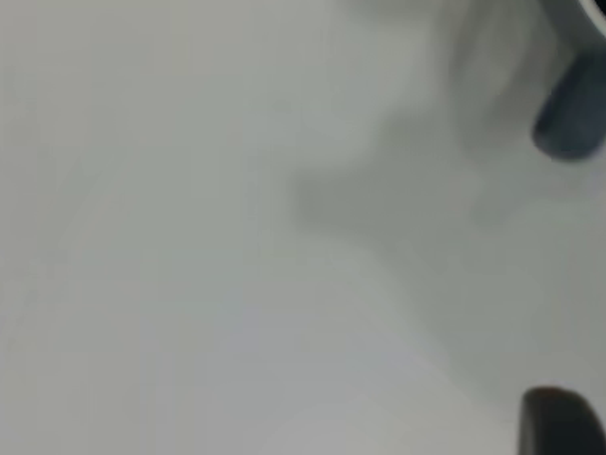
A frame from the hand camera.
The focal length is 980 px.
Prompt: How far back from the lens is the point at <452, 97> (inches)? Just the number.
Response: 15

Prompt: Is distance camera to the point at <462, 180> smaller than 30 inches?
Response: Yes

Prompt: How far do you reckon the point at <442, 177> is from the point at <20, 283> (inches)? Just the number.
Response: 8

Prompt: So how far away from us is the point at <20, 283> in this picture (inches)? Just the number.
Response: 17

